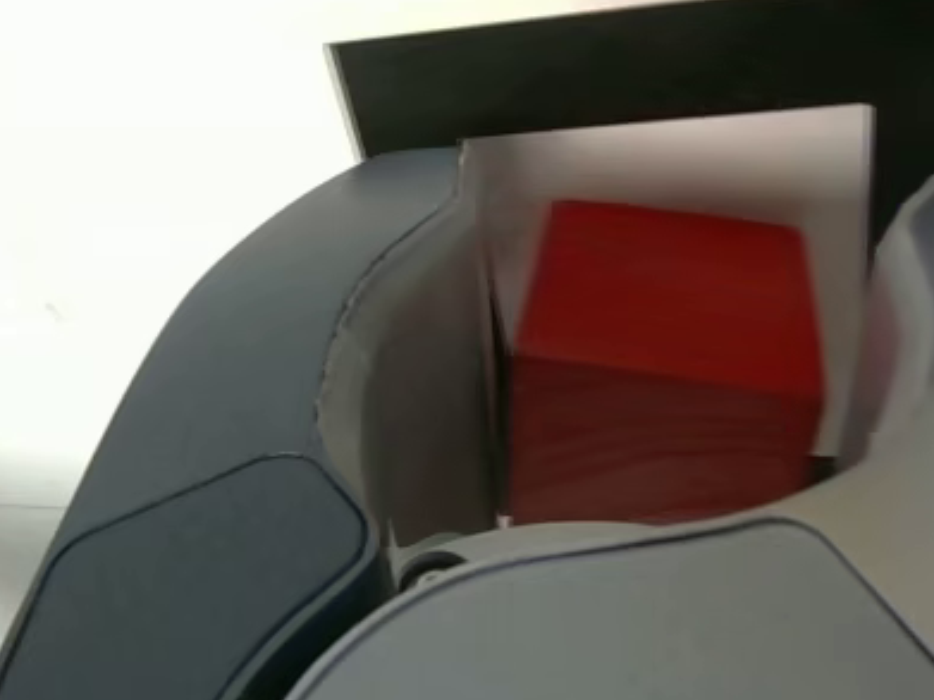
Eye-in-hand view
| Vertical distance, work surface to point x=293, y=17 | 0.0 centimetres. |
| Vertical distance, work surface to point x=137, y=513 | 8.9 centimetres. |
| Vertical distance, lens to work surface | 13.2 centimetres. |
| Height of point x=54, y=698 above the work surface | 10.4 centimetres. |
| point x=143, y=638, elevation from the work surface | 9.9 centimetres. |
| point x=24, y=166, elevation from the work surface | 0.0 centimetres. |
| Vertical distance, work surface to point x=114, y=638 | 10.0 centimetres. |
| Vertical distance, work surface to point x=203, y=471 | 8.5 centimetres. |
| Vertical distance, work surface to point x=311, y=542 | 9.0 centimetres. |
